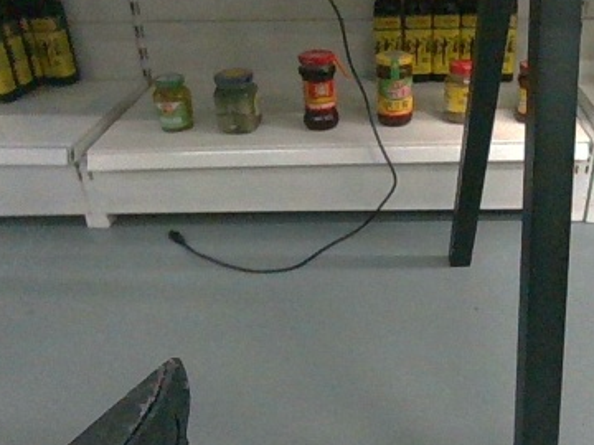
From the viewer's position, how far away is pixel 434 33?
4.509 feet

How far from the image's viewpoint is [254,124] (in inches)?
49.46

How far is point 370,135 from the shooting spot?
1.197 m

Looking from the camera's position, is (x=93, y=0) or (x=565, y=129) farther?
(x=93, y=0)

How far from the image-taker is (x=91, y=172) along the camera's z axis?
125.0 cm

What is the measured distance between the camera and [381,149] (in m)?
1.158

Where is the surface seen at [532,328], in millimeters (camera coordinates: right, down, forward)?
(210, 96, 569)

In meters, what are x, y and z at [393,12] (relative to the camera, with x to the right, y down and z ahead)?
(0.201, -0.441, 1.360)

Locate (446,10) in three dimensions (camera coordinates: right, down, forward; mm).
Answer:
(313, -449, 1357)

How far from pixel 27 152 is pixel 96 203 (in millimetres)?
145

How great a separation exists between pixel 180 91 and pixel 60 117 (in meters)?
0.272

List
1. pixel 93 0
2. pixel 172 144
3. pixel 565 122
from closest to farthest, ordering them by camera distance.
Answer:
pixel 565 122, pixel 172 144, pixel 93 0

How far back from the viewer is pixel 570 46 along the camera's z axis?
20.04 inches

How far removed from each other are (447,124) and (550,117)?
70.7cm

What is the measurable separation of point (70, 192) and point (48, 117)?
0.611 feet

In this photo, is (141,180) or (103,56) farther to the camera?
(103,56)

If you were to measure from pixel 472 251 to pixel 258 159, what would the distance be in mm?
410

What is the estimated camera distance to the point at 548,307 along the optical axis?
0.566 metres

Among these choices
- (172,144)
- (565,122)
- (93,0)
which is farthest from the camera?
(93,0)

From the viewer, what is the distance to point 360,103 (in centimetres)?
134.3

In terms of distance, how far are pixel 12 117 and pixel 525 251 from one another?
3.718ft

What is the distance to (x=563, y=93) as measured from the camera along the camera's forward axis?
1.698 ft
